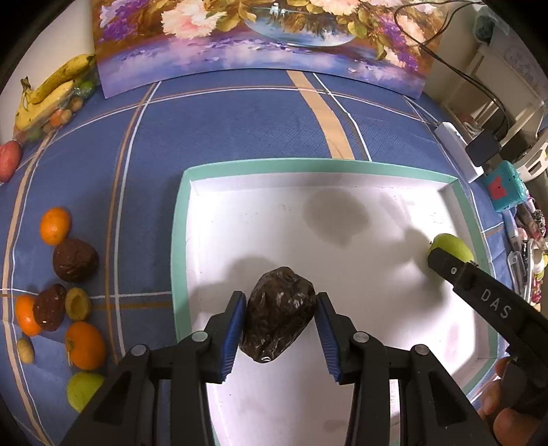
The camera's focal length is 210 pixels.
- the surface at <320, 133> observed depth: 18.8 centimeters.
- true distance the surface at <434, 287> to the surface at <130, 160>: 31.2 centimeters.
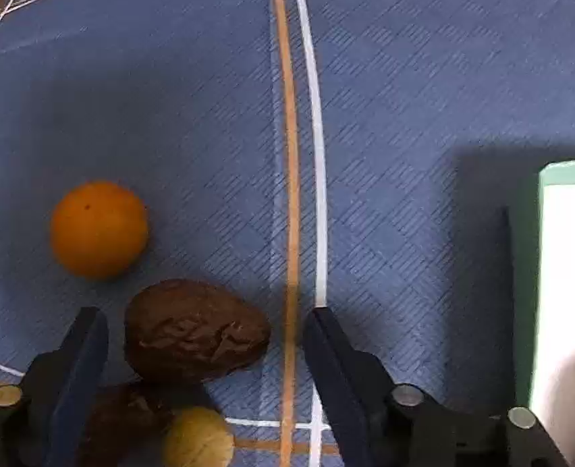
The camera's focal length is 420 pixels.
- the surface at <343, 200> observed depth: 14.3 centimeters.
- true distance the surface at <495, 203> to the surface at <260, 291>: 8.9 centimeters.
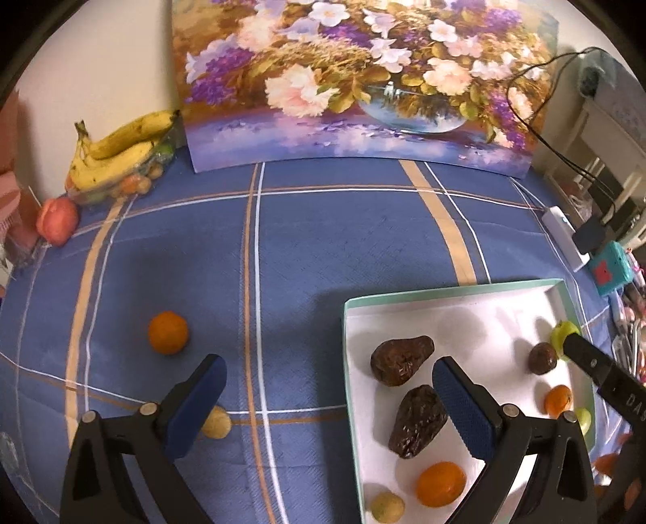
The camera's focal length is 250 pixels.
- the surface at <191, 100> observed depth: 20.8 centimeters.
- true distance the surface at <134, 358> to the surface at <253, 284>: 13.7 centimeters.
